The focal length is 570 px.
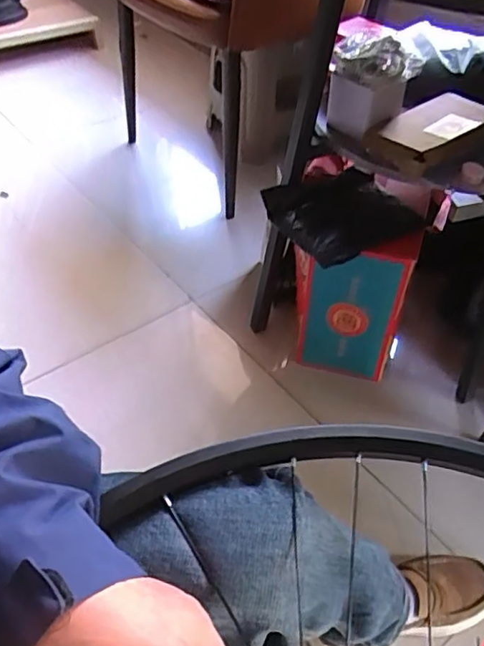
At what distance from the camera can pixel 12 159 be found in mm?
1584

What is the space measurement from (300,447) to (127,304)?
0.933m

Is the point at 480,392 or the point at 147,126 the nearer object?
the point at 480,392

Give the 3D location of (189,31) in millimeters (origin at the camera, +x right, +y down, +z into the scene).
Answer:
(-101, -577, 1199)

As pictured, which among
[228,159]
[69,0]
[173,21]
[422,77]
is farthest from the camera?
[69,0]

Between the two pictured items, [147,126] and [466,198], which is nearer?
[466,198]

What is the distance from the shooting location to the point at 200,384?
1192 millimetres

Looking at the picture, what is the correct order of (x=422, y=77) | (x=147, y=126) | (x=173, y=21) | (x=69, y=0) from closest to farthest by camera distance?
(x=422, y=77), (x=173, y=21), (x=69, y=0), (x=147, y=126)

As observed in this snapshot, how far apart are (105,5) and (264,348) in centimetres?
142.9

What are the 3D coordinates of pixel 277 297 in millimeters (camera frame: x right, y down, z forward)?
(74, -50, 1166)

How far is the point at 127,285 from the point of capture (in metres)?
1.305

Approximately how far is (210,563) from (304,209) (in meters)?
0.668

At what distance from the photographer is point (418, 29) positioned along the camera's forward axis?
93.5cm

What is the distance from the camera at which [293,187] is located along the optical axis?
0.946 m

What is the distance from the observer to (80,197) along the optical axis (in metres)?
1.461

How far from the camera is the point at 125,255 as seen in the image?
4.390ft

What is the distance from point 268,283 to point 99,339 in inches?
15.61

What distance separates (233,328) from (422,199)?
18.16 inches

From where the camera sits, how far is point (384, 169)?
2.693 ft

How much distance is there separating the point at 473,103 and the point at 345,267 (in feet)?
0.979

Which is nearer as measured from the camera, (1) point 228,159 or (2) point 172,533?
(2) point 172,533

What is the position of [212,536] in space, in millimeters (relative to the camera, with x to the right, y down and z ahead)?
(-19, 138, 367)

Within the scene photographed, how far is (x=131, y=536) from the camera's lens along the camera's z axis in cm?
37.7
